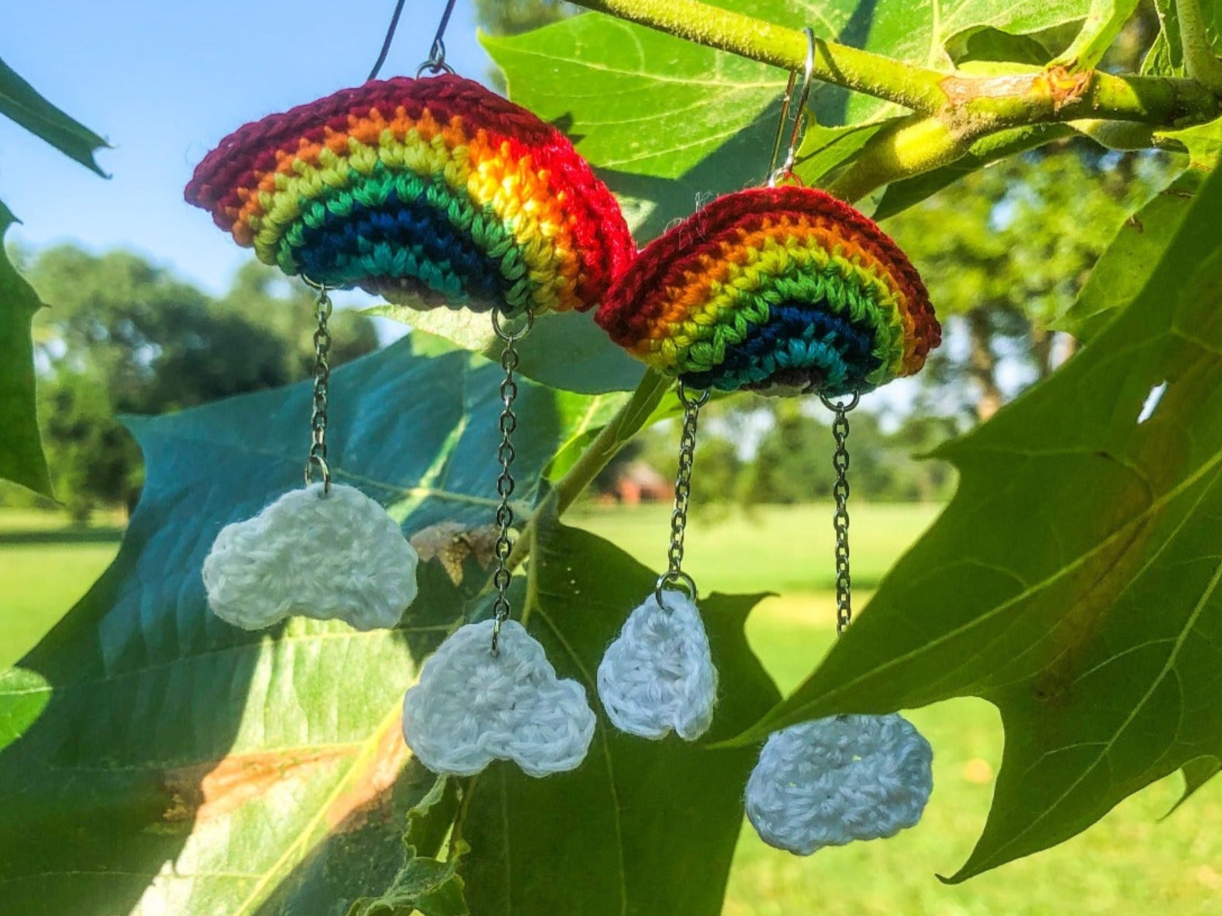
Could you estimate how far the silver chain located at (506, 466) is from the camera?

It's about 7.3 inches away.

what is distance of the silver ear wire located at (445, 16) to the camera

It's about 7.2 inches away.

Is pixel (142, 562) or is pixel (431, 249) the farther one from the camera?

Pixel (142, 562), I'd say.

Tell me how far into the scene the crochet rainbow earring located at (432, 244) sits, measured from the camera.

I'd say 6.8 inches.

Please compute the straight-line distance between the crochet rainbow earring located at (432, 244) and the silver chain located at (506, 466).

It's about 1.0 inches.

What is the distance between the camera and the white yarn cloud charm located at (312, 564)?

7.2 inches from the camera.

